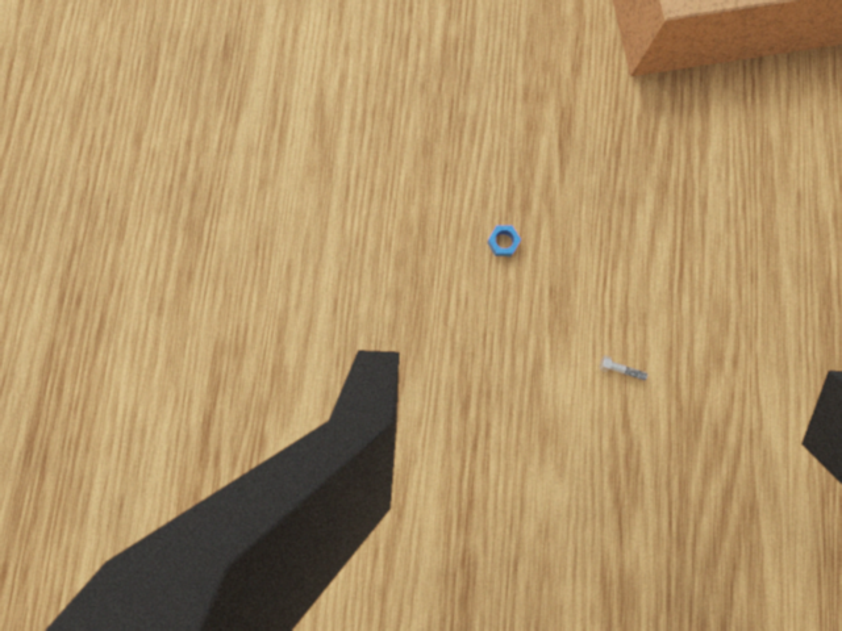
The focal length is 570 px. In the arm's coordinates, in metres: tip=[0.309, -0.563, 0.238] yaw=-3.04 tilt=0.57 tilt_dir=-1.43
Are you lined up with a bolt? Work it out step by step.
Bolt: at (621, 368)
Going straight down, the gripper lands at: (507, 403)
Error right in the image ≈ 0.049 m
Error up in the image ≈ 0.017 m
Image right, in the arm's axes = (cos(yaw), sin(yaw)) = (cos(-3.04), sin(-3.04)) = (-0.995, -0.101)
Image up, in the arm's axes = (-sin(yaw), cos(yaw)) = (0.101, -0.995)
Move = error right * image right + error up * image up = 0.049 * (-0.995, -0.101) + 0.017 * (0.101, -0.995) = (-0.047, -0.022) m
Goal = tip + move = (0.309, -0.563) + (-0.047, -0.022) = (0.262, -0.585) m
Length of the move = sqrt((-0.047)^2 + (-0.022)^2) = 0.052 m
Lined up (within 0.02 m)? 0.052 >= 0.02, so no
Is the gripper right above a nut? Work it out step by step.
Nut: at (509, 234)
Going straight down, the gripper lands at: (507, 403)
Error right in the image ≈ -0.001 m
Error up in the image ≈ 0.078 m
Image right, in the arm's axes = (cos(yaw), sin(yaw)) = (cos(-3.04), sin(-3.04)) = (-0.995, -0.101)
Image up, in the arm's axes = (-sin(yaw), cos(yaw)) = (0.101, -0.995)
Move = error right * image right + error up * image up = -0.001 * (-0.995, -0.101) + 0.078 * (0.101, -0.995) = (0.009, -0.078) m
Goal = tip + move = (0.309, -0.563) + (0.009, -0.078) = (0.318, -0.641) m
Length of the move = sqrt(0.009^2 + (-0.078)^2) = 0.079 m
Lined up (within 0.02 m)? 0.079 >= 0.02, so no
